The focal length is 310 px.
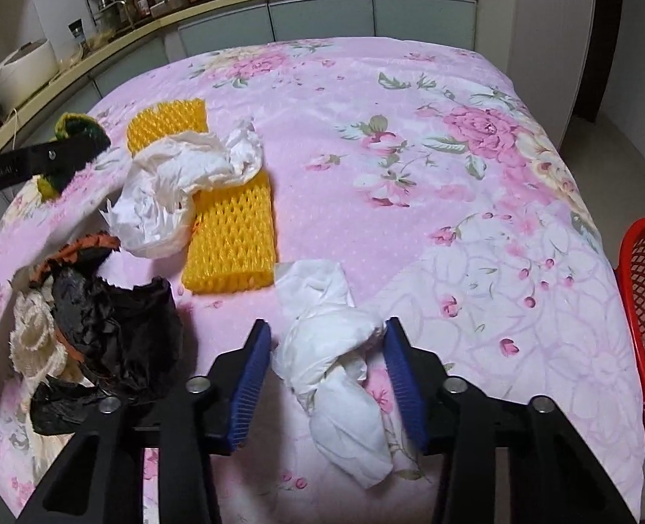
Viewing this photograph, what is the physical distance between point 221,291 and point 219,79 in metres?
0.32

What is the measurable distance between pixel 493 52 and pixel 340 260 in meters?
1.04

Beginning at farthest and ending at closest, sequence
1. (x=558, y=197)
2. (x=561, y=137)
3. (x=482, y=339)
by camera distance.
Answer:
(x=561, y=137)
(x=558, y=197)
(x=482, y=339)

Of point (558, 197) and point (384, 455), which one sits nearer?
point (384, 455)

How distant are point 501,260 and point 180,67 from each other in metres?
0.51

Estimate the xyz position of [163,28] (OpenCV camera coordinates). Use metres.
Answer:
(-0.609, -0.879, 0.797)

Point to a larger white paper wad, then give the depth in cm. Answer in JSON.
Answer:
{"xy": [180, 179], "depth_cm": 14.8}

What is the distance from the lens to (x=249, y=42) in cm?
88.7

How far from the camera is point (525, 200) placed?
0.498 ft

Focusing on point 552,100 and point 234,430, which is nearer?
point 234,430

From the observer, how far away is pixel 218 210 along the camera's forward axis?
0.519ft

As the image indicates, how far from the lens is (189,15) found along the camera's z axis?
77.2cm

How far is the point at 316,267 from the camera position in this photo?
0.15m

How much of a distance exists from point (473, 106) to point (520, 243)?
0.503 feet

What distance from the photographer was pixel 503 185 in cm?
16.2

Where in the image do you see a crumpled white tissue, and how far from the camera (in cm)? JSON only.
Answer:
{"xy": [335, 359], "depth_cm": 9.8}

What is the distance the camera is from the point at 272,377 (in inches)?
4.66

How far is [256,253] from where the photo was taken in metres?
0.14

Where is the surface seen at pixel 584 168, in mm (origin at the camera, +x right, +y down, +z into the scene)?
(1361, -476, 1111)
